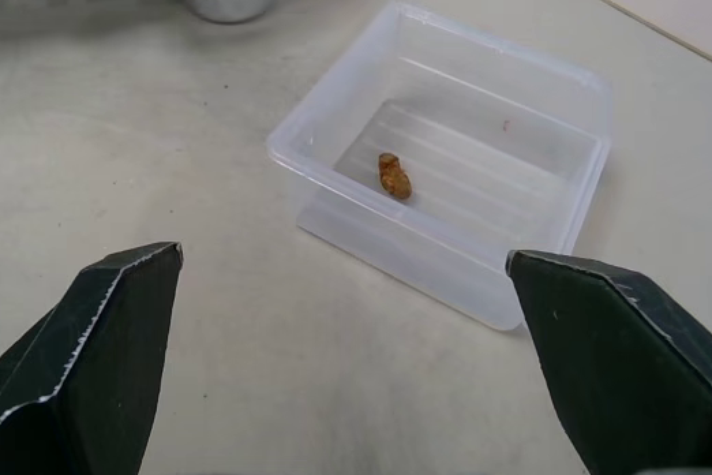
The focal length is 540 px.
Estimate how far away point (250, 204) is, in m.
0.225
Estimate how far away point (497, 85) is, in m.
0.261
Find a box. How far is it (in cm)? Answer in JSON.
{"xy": [495, 127], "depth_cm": 25.7}
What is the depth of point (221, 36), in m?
0.286
